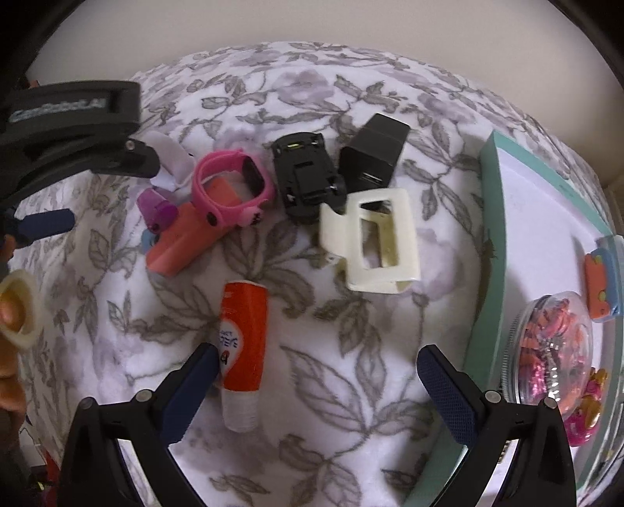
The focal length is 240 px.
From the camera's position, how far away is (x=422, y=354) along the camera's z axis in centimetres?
10.3

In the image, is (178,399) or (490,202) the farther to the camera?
(490,202)

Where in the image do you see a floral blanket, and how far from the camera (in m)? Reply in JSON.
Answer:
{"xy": [351, 398], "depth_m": 0.110}

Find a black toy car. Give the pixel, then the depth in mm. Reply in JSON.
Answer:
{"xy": [306, 179], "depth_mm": 120}

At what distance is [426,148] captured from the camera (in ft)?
0.532

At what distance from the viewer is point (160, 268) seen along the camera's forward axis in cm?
11.8

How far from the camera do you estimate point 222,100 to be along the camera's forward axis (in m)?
0.192

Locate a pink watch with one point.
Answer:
(234,187)

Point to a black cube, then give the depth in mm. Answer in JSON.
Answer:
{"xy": [376, 152], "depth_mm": 109}

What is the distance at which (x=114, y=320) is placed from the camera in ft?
0.406

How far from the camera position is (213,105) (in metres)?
0.191

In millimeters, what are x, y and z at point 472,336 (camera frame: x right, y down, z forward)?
(90, 35, 114)

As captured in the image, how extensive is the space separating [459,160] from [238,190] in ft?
0.584

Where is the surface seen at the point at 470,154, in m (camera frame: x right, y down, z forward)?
(0.137, -0.107, 0.162)

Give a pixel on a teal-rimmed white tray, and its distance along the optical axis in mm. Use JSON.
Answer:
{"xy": [491, 242], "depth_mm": 119}

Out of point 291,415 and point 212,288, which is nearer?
point 291,415

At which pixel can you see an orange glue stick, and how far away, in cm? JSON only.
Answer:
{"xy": [244, 351], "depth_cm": 10.3}

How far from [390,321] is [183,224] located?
0.420 ft

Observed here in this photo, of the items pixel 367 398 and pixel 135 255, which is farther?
pixel 135 255

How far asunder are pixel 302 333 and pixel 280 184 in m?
0.081

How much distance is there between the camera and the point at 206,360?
9.6 centimetres

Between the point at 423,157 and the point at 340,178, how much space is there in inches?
3.49

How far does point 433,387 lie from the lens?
8.8cm
